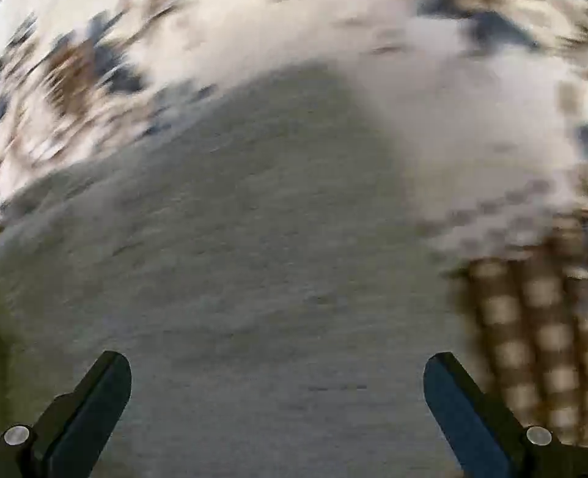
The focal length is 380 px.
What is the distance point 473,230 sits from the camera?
0.215 metres

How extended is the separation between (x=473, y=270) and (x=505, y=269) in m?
0.022

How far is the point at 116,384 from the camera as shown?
9.7 cm

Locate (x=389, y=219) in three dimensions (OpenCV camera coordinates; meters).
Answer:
(0.059, -0.012, 0.225)

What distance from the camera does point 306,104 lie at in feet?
0.829

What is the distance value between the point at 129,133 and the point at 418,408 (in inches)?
12.79

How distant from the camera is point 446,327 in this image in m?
0.207

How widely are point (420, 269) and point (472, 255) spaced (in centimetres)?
3.6

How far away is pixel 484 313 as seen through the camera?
0.206m

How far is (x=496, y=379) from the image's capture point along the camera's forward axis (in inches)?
7.79

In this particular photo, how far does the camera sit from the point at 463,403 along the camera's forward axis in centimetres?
8.5

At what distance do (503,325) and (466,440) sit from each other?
14.8 centimetres

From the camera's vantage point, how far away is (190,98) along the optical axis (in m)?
0.296

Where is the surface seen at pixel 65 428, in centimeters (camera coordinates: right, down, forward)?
(-5.3, 4.4, 6.8)
